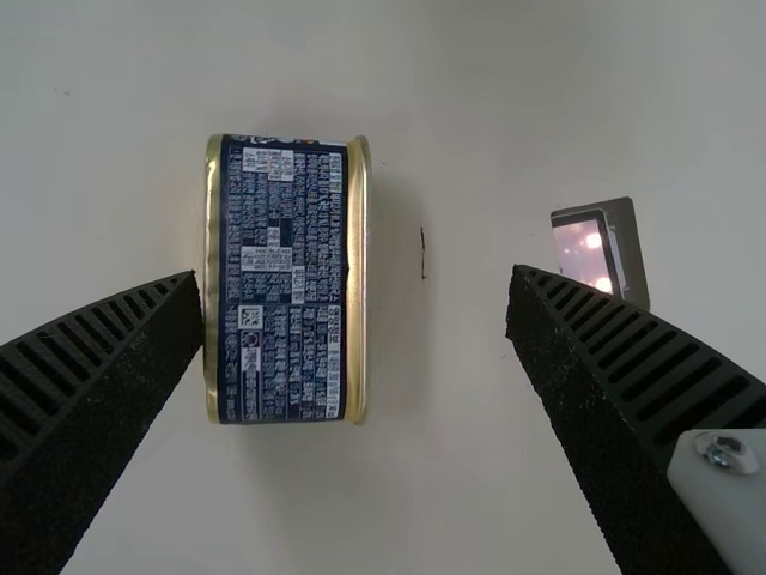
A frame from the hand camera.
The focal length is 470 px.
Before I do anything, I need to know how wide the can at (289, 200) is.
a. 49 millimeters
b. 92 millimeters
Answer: a
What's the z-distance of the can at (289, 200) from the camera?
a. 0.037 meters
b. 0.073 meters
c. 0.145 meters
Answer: c
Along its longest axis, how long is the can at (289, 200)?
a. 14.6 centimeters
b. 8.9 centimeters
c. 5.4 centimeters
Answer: b
